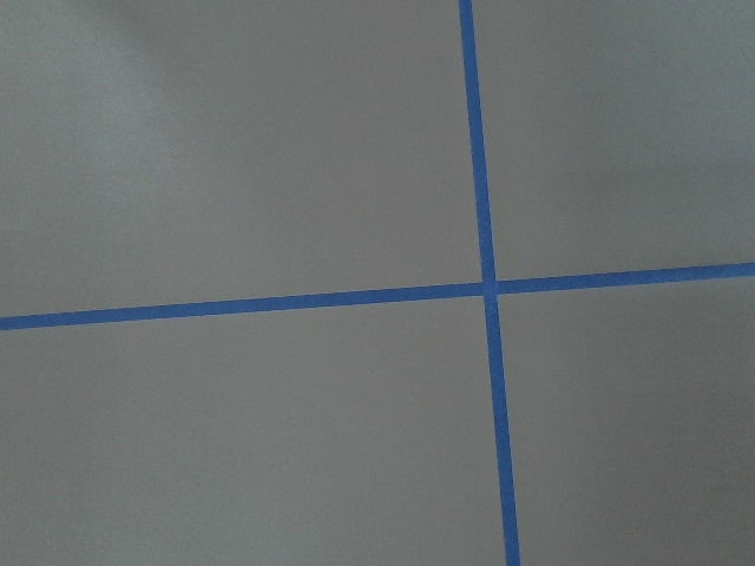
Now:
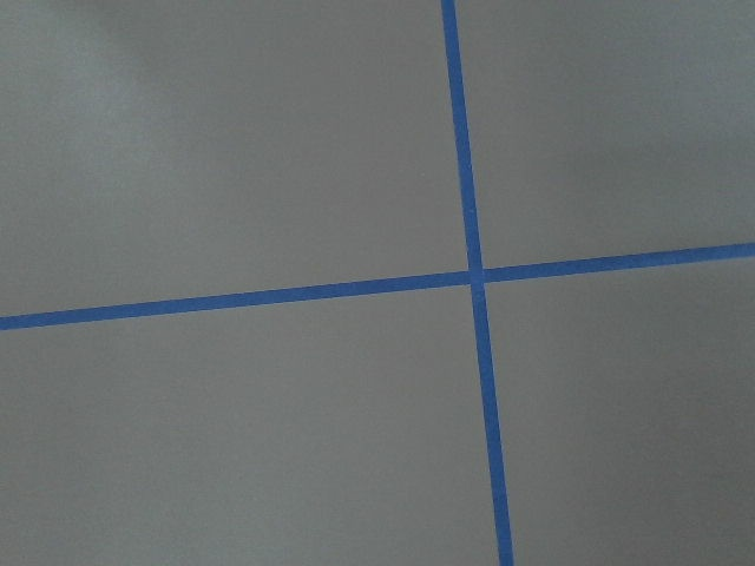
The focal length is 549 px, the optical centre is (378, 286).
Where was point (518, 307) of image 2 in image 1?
[530, 318]
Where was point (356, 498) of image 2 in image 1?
[367, 502]
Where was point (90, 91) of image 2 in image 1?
[113, 96]
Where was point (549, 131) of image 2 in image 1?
[563, 148]
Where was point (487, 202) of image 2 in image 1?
[502, 215]
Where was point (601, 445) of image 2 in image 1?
[607, 455]
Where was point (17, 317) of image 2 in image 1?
[36, 317]
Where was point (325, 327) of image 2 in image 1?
[340, 333]
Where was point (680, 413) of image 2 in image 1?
[685, 426]
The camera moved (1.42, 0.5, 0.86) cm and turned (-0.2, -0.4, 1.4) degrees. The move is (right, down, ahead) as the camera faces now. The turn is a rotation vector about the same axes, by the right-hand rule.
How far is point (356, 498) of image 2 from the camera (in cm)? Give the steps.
Match in image 1: (367, 502)
Lens distortion: small
With the camera's turn undone = (367, 502) rotated by (0.2, 0.4, -1.4) degrees = (376, 500)
Shift in x = 376 - 356 = 20 px
Pixels from centre = 376 - 378 = -2 px
Depth = (focal length × move right - pixels from centre × move ahead) / shift = (549 × 1.42 - (-2) × 0.86) / 20 = (779.58 - (-1.72)) / 20 = 781.3 / 20 = 39.1 cm
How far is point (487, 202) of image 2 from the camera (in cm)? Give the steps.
Match in image 1: (502, 215)
Lens distortion: small
With the camera's turn undone = (502, 215) rotated by (0.2, 0.4, -1.4) degrees = (504, 210)
Shift in x = 504 - 487 = 17 px
Pixels from centre = 504 - 378 = 126 px
Depth = (focal length × move right - pixels from centre × move ahead) / shift = (549 × 1.42 - 126 × 0.86) / 17 = (779.58 - 108.36) / 17 = 671.22 / 17 = 39.5 cm
